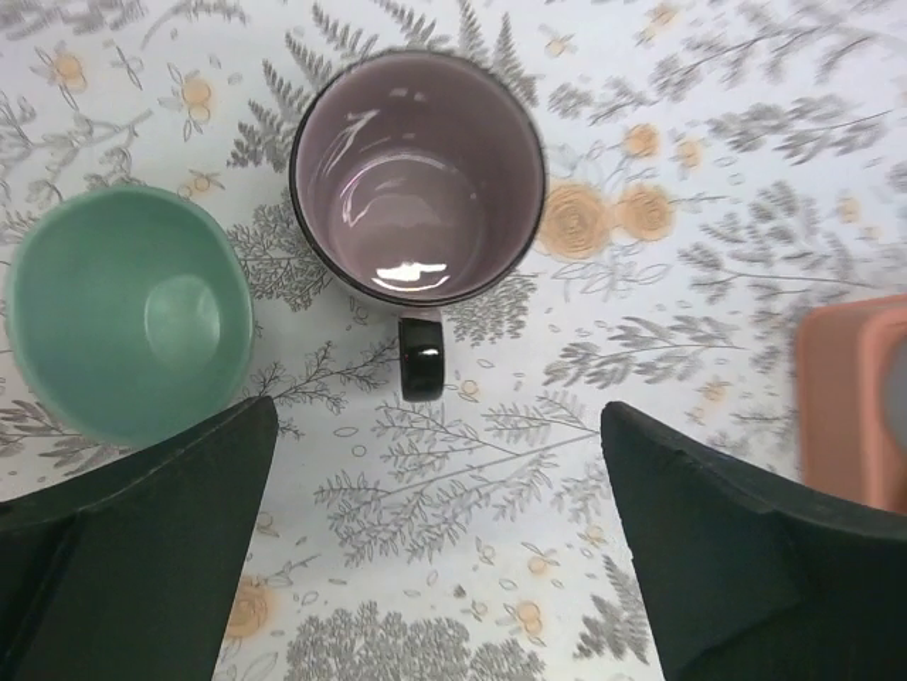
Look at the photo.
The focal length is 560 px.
In this image, how far are the gripper's fingertips from the green cup @ x=128, y=312, in meters?

About 0.173m

find the forward offset of the dark mug @ x=418, y=178 from the fingertips along the gripper's pointing direction
Answer in meters.

About 0.155m

Please report the left/right offset of the dark mug @ x=418, y=178 from the gripper. Answer in meters.

Left 0.011m

